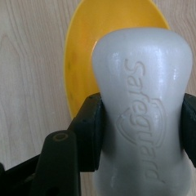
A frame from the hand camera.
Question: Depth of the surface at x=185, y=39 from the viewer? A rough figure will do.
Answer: 17 centimetres

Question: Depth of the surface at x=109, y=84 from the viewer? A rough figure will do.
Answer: 7 centimetres

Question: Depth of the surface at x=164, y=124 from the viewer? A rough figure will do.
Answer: 7 centimetres

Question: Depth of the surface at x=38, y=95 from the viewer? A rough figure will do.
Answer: 18 centimetres

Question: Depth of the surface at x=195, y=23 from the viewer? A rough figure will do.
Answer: 17 centimetres

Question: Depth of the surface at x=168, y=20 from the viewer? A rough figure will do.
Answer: 17 centimetres

